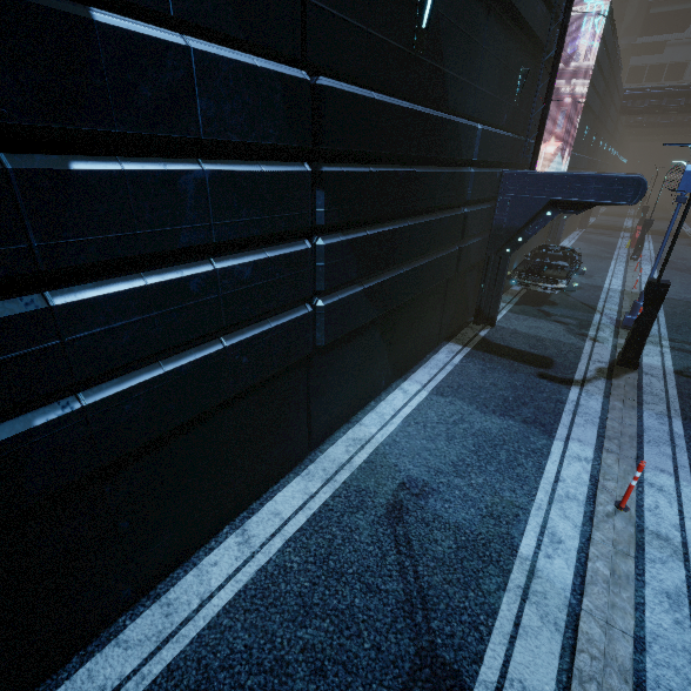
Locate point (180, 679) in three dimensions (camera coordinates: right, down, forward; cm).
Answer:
(-175, 356, 403)

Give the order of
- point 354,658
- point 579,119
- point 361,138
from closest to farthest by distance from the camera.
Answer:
point 354,658 < point 361,138 < point 579,119

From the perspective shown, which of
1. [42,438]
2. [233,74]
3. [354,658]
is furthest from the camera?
[354,658]

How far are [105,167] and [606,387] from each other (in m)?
11.3

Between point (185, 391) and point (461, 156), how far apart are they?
25.4 ft

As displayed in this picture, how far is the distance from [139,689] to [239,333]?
388 cm

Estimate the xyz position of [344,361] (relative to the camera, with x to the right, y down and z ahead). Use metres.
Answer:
(-0.01, 0.30, 7.17)

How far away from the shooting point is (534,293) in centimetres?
1674

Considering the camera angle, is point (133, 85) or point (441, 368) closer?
point (133, 85)

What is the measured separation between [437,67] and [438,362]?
679 cm

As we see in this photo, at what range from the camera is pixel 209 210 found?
3.74 meters

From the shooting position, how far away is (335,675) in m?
4.10

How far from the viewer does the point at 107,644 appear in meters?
4.30

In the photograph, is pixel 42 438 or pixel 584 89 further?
pixel 584 89

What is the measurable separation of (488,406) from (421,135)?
232 inches

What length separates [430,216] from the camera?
26.6ft

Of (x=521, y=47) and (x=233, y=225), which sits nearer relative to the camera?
(x=233, y=225)

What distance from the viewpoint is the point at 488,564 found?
17.3ft

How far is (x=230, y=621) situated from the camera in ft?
14.9

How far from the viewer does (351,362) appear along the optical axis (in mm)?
7408

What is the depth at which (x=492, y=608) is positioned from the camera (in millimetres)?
4762

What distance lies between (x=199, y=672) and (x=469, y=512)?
4161 mm

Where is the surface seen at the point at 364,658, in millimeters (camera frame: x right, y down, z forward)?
(220, 3521, 4247)
